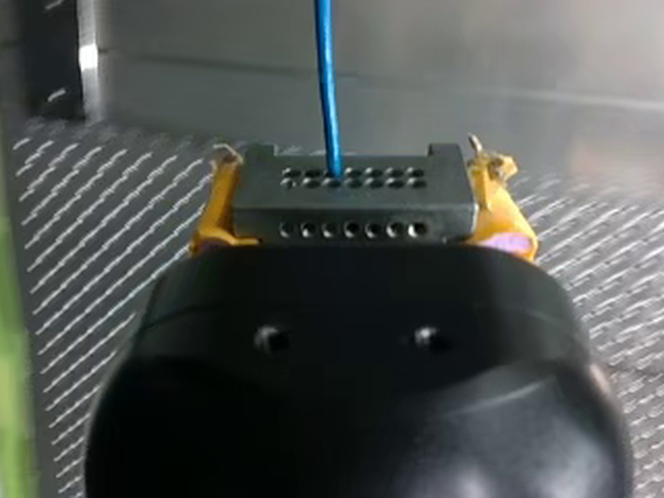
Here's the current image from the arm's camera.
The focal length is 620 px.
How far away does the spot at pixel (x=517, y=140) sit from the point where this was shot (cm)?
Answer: 41.6 centimeters, roughly.
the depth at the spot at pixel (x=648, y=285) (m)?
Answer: 0.440 meters from the camera.
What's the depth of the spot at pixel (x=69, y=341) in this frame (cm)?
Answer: Estimated at 54.8 centimeters.
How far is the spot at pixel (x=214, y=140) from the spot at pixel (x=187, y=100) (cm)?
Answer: My estimate is 3.3 centimeters.
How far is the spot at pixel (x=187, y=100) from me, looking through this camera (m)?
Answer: Its depth is about 0.446 meters.
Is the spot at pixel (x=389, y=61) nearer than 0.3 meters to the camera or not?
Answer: no
